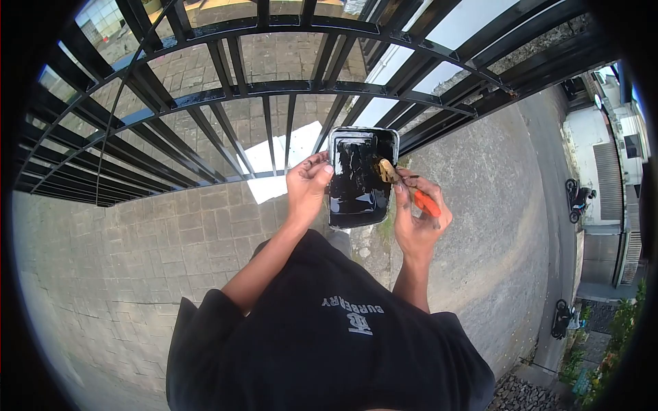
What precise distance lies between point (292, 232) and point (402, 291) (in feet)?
0.71

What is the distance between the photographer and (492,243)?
2.15 m

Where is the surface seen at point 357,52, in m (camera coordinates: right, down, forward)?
(0.224, -1.547, 1.625)

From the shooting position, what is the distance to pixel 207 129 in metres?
0.51

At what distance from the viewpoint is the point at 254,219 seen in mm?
1393

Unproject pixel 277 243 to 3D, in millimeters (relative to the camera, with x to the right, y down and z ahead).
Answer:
(-90, 53, 323)

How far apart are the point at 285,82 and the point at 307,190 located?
301mm

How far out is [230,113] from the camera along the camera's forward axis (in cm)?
134.1

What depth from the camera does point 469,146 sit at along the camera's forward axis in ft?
6.81

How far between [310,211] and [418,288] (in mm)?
220

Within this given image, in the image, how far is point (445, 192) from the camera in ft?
6.23

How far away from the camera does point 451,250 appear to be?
1880mm

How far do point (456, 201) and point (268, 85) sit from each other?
2101 millimetres

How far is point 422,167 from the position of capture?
1792 millimetres

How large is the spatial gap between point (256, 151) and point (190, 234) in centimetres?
77.8

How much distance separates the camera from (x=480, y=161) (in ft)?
6.99

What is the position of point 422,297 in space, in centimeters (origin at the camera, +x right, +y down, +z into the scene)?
(15.9, 15.8, 33.5)
